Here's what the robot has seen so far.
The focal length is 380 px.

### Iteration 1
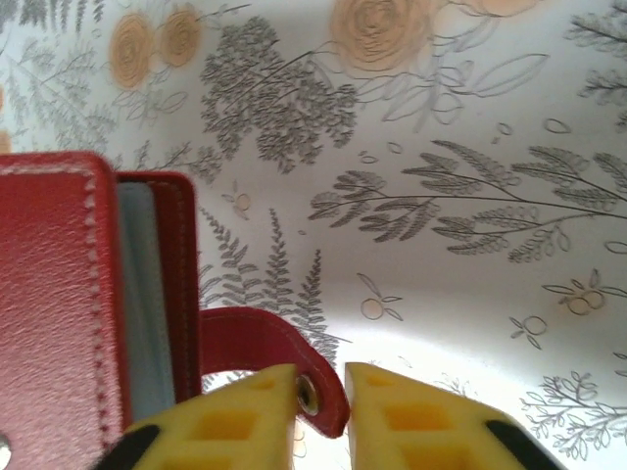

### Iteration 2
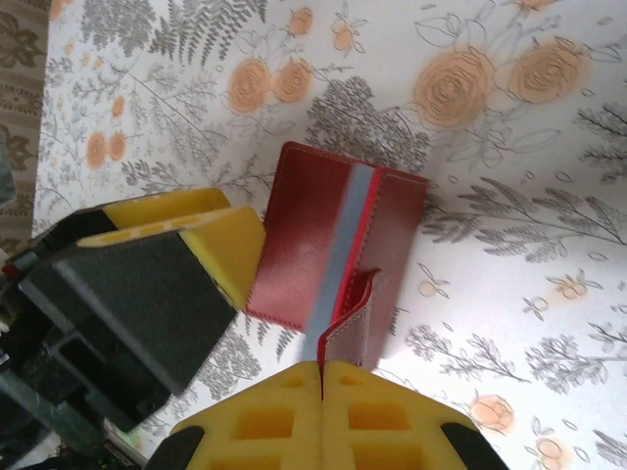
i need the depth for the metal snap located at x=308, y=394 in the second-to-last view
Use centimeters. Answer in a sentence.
The range from the camera to the metal snap located at x=308, y=394 in the second-to-last view is 9.1 centimetres.
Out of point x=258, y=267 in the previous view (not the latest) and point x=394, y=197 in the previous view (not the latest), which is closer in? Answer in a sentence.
Comparing point x=258, y=267 in the previous view (not the latest) with point x=394, y=197 in the previous view (not the latest), the nearer to the camera is point x=394, y=197 in the previous view (not the latest).

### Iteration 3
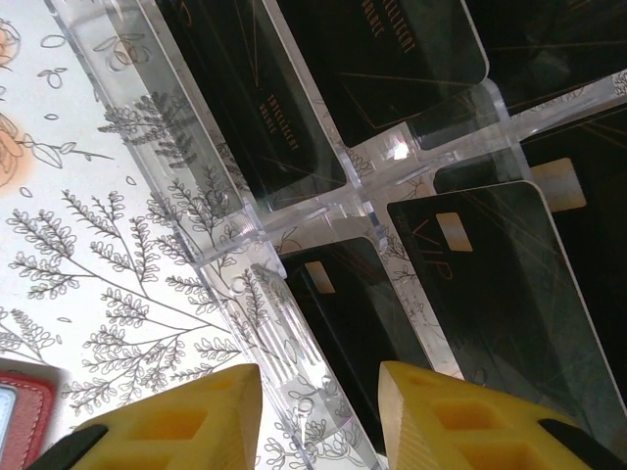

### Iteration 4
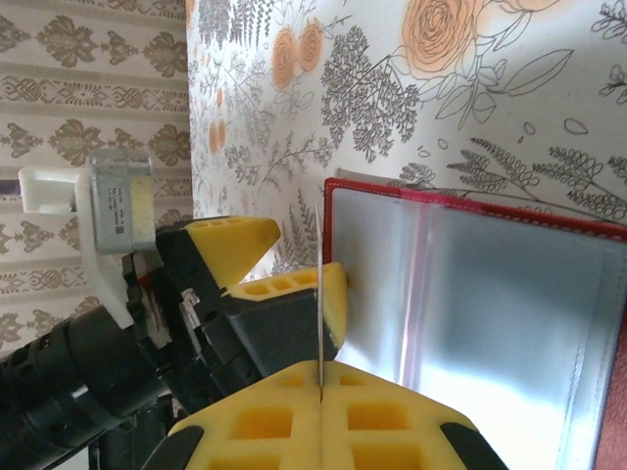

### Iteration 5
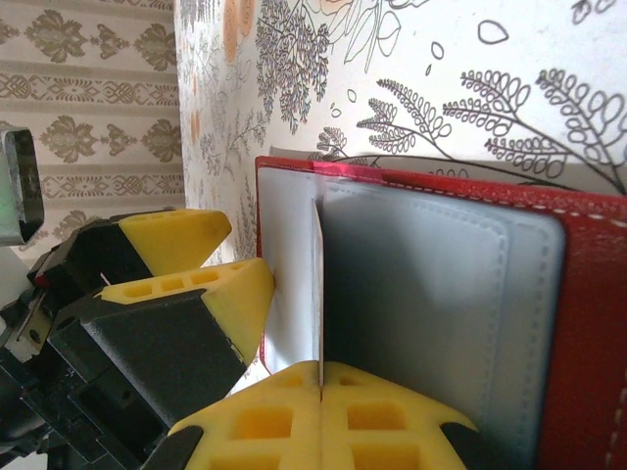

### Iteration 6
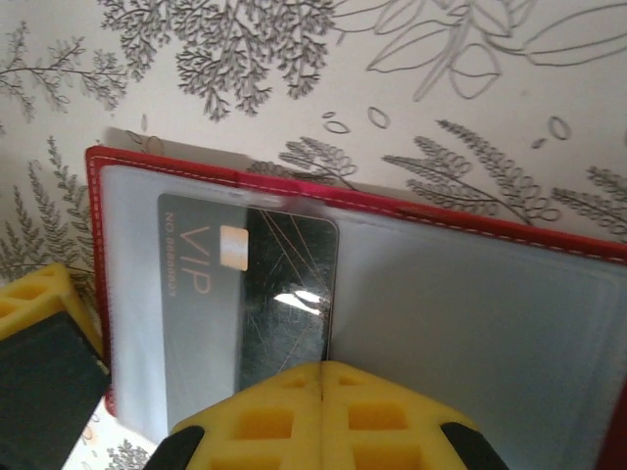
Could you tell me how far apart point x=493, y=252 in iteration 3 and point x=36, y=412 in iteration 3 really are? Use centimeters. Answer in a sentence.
The distance of point x=493, y=252 in iteration 3 from point x=36, y=412 in iteration 3 is about 17.1 centimetres.
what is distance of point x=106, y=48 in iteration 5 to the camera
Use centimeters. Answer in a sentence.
The distance between the lens and point x=106, y=48 in iteration 5 is 55.9 centimetres.
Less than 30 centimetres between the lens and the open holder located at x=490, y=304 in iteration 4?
Yes.
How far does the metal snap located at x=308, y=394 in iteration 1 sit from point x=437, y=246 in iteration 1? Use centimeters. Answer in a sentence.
The real-world distance between point x=437, y=246 in iteration 1 and the metal snap located at x=308, y=394 in iteration 1 is approximately 6.5 centimetres.
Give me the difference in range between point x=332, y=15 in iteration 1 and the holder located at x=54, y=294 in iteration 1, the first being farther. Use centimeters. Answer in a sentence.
Taking the holder located at x=54, y=294 in iteration 1 as the reference, point x=332, y=15 in iteration 1 is farther away by 7.3 centimetres.
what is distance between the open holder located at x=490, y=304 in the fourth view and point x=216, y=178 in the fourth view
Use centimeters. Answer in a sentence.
distance from the open holder located at x=490, y=304 in the fourth view to point x=216, y=178 in the fourth view is roughly 37.8 centimetres
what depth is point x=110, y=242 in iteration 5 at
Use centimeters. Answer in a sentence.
Point x=110, y=242 in iteration 5 lies at roughly 21.4 centimetres from the camera.
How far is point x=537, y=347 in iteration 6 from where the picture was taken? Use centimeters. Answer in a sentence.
The camera sees point x=537, y=347 in iteration 6 at a depth of 7.6 centimetres.
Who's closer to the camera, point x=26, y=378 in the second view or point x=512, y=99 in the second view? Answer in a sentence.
Out of point x=26, y=378 in the second view and point x=512, y=99 in the second view, closest to the camera is point x=26, y=378 in the second view.
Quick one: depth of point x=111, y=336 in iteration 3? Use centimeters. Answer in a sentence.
From where the picture was taken, point x=111, y=336 in iteration 3 is about 15.2 centimetres away.
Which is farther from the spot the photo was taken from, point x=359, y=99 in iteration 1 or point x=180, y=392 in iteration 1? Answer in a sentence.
When point x=359, y=99 in iteration 1 and point x=180, y=392 in iteration 1 are compared by camera distance, the farther is point x=359, y=99 in iteration 1.
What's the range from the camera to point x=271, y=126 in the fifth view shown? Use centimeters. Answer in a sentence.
Point x=271, y=126 in the fifth view shown is at a depth of 17.4 centimetres.
